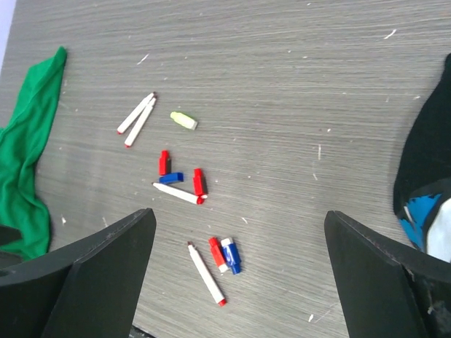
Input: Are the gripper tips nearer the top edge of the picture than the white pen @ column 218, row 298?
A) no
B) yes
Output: B
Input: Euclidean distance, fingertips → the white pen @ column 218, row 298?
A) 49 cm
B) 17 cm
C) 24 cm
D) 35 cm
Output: C
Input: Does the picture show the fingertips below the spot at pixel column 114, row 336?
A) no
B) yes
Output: A
